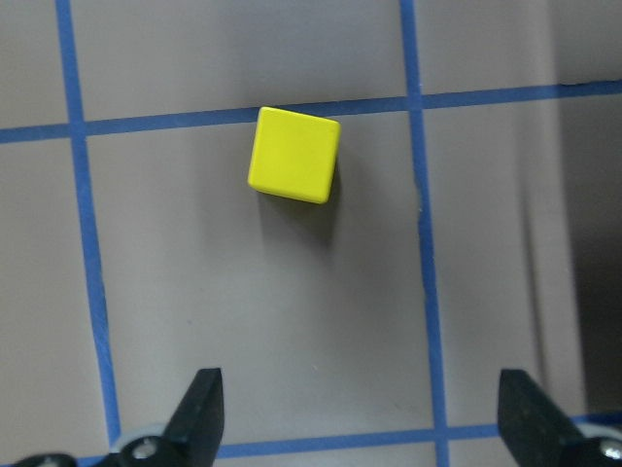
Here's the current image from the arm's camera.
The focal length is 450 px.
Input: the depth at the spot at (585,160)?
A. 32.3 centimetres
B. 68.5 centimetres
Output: A. 32.3 centimetres
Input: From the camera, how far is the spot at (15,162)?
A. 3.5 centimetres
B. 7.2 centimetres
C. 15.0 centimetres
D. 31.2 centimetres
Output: D. 31.2 centimetres
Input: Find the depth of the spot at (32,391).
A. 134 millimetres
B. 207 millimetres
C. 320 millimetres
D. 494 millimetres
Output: C. 320 millimetres
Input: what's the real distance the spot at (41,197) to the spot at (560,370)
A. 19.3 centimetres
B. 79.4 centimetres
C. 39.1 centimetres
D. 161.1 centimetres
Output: C. 39.1 centimetres
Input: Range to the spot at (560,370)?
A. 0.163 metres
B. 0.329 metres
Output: B. 0.329 metres
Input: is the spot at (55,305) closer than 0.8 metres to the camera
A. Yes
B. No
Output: A. Yes
